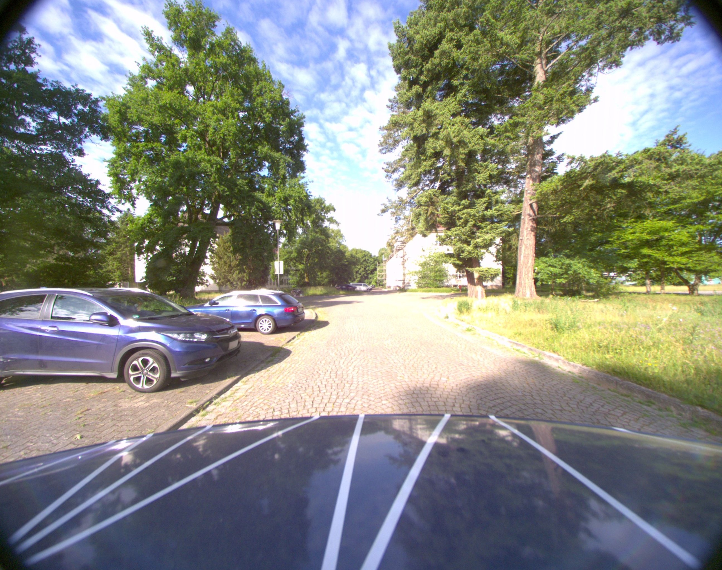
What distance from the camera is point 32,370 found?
370 cm

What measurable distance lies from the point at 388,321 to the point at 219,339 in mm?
7893

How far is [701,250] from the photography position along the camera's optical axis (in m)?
18.8

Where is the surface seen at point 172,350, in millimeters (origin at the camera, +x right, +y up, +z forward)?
(-2856, -941, 3815)

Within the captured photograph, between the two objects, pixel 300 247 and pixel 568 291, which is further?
pixel 300 247

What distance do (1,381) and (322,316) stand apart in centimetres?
1093

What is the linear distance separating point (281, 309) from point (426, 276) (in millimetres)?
39388

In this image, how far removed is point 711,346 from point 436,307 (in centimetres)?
1399

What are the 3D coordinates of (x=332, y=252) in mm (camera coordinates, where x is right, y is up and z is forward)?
(-6912, 8251, 58883)

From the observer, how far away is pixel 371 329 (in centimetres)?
964

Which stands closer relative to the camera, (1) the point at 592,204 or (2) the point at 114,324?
(2) the point at 114,324

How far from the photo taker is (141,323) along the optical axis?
5.29 meters

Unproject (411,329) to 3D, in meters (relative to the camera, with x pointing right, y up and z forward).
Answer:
(1.85, -1.57, 9.48)

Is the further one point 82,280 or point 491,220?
point 82,280

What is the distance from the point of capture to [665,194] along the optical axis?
1125 centimetres

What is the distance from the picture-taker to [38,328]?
422cm

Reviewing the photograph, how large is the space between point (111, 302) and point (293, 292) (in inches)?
1588

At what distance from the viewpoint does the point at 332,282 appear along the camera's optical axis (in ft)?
244

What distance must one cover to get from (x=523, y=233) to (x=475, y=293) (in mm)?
4854

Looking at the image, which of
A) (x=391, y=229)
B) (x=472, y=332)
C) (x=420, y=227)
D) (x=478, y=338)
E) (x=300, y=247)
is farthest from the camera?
(x=300, y=247)

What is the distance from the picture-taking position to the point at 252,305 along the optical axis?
9.92 metres

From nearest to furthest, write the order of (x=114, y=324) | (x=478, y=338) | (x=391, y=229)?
1. (x=114, y=324)
2. (x=478, y=338)
3. (x=391, y=229)

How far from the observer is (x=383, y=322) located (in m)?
11.2
